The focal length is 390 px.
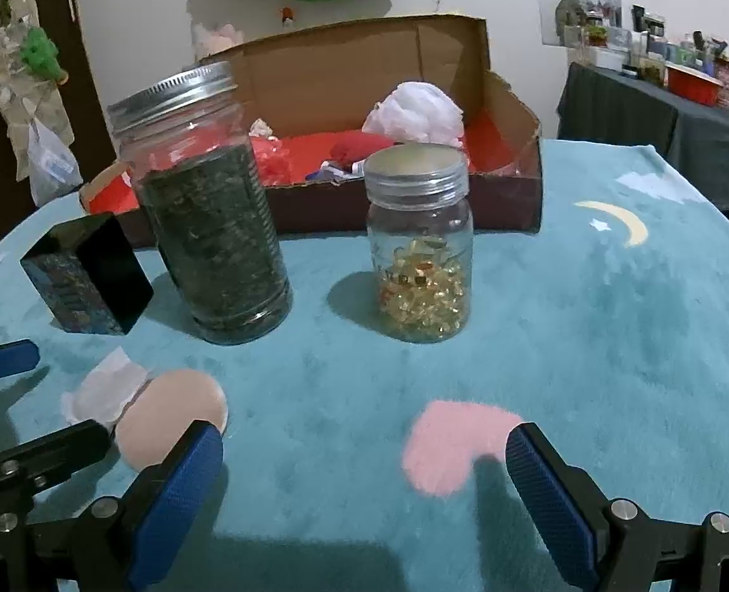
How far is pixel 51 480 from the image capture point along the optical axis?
0.313 ft

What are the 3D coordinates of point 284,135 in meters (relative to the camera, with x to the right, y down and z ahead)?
(-0.102, -0.207, 0.466)

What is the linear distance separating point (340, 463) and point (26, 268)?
0.732ft

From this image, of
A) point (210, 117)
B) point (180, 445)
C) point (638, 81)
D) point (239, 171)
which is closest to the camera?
point (180, 445)

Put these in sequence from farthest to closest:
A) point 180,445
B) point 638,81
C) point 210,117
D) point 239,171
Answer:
point 638,81, point 239,171, point 210,117, point 180,445

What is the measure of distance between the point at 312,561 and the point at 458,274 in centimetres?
12.0

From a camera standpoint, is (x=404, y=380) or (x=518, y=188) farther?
(x=518, y=188)

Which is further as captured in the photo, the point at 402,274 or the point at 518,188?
the point at 518,188

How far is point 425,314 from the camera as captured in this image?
0.165 metres

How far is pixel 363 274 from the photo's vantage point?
8.57 inches

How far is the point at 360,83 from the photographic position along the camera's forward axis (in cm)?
41.2

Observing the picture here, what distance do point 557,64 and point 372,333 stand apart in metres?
1.291

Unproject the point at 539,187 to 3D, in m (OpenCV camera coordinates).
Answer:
(0.102, -0.065, 0.206)

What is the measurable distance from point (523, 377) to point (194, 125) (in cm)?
16.2

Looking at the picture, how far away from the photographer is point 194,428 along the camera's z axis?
0.341ft

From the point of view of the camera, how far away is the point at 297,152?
0.408 m

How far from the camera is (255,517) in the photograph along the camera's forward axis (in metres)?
0.114

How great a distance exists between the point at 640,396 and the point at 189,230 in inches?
7.80

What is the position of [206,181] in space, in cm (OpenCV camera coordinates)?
(-6.1, -4.6, 14.0)

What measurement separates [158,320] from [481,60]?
40.6 cm

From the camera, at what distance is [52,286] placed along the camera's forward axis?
7.26 inches

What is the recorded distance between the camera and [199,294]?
0.168 meters

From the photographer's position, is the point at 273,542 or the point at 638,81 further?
the point at 638,81
